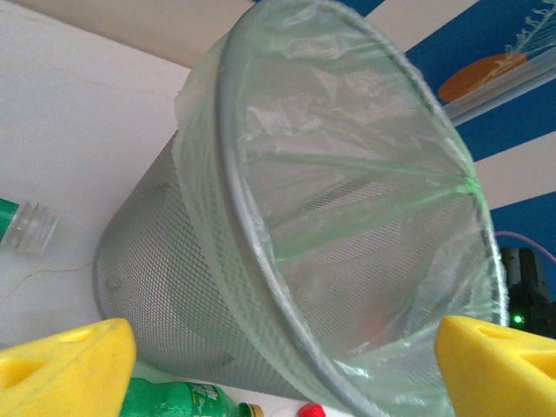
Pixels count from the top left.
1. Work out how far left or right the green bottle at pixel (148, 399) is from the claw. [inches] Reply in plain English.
Roughly 4 inches to the left for the green bottle at pixel (148, 399).
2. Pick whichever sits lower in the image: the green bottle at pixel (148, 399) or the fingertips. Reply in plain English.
In the image, the green bottle at pixel (148, 399) appears lower than the fingertips.
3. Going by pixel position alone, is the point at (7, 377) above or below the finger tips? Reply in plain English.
The point at (7, 377) appears below the finger tips in the photo.
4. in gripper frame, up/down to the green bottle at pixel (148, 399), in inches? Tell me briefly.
Target offset 8 inches down.
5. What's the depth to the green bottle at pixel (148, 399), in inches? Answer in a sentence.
I'd estimate 11 inches.
